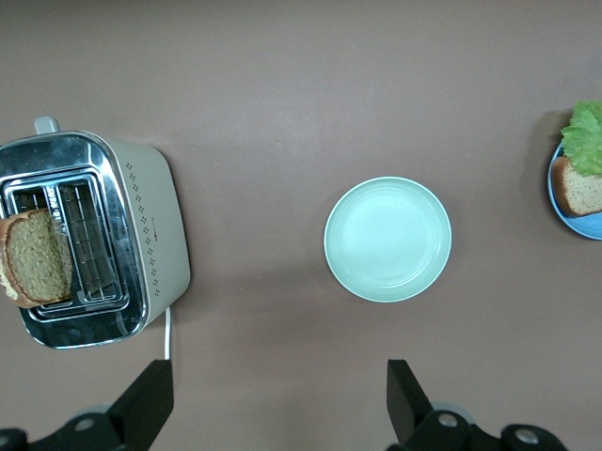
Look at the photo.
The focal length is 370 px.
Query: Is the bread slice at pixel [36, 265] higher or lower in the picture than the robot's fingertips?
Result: Higher
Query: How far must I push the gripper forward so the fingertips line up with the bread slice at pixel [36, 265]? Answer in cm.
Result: 23.2 centimeters
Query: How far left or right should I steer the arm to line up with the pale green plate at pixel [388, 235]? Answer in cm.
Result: Right 14.4 centimeters
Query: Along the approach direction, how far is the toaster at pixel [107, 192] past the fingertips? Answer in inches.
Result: 9.8 inches
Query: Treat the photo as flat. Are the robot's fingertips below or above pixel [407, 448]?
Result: Above
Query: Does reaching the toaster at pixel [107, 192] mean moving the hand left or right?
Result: Left
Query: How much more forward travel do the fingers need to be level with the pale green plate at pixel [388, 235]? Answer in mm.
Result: 424 millimeters
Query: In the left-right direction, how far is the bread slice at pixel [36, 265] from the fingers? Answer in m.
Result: Left 0.284 meters
